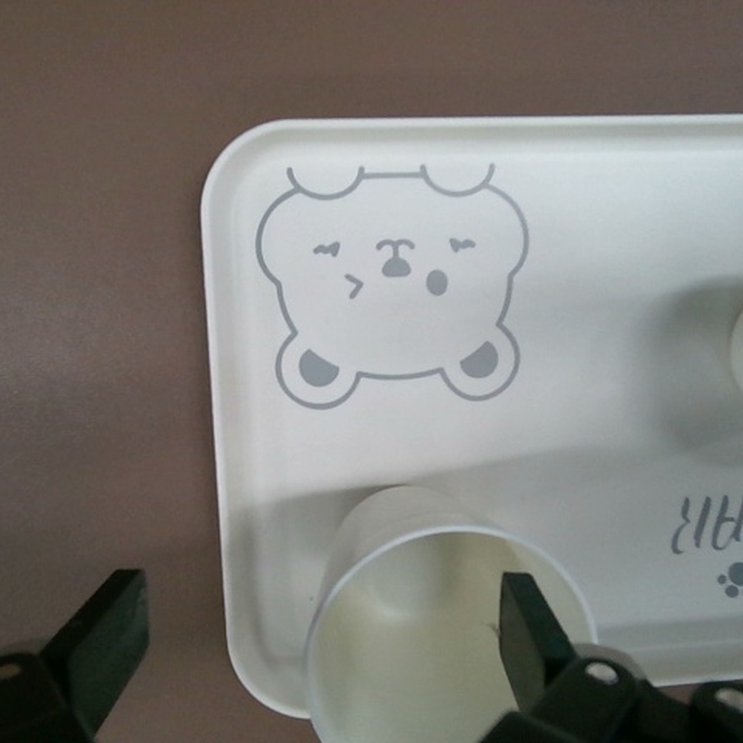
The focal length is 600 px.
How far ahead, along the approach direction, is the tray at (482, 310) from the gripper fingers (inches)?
About 3.0 inches, forward only.
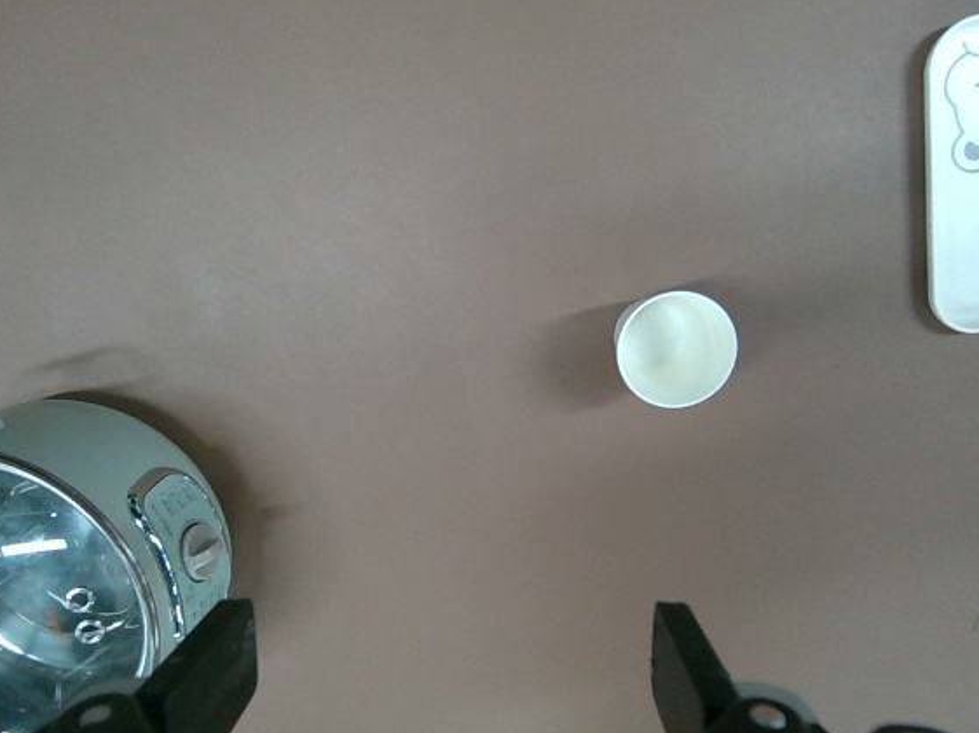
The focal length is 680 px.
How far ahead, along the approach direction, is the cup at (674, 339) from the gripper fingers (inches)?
About 14.2 inches, forward only.
